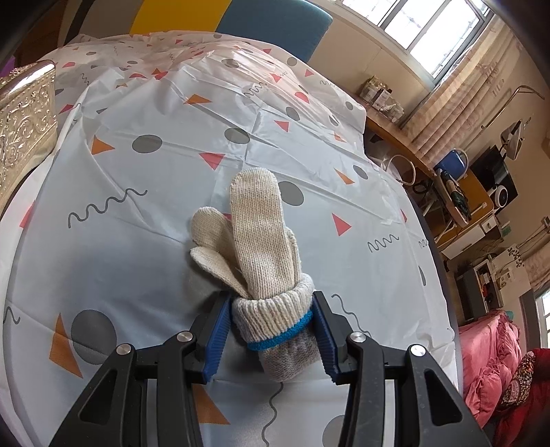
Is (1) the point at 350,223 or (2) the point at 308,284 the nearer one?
(2) the point at 308,284

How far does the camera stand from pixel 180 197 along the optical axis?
0.150 m

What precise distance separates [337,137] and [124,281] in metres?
0.396

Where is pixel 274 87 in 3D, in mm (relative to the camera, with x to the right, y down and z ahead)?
(8, -260, 291)

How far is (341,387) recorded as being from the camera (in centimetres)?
11.8

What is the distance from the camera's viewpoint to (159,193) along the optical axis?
0.472 feet

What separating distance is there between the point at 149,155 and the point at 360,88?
1228mm

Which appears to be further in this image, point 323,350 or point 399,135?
point 399,135

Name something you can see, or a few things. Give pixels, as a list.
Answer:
- gold tissue box [24, 113]

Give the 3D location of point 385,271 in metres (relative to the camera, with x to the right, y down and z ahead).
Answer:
(0.127, 0.034, 0.206)

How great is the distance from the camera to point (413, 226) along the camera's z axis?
0.301 meters

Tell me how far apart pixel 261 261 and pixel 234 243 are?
2.2 cm

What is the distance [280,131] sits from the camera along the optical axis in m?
0.261

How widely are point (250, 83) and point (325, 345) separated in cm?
34.4

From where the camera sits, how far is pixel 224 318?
0.096 metres

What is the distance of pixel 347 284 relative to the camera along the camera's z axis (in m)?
0.173

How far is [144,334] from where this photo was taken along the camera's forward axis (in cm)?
9.3

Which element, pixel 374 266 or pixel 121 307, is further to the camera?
pixel 374 266
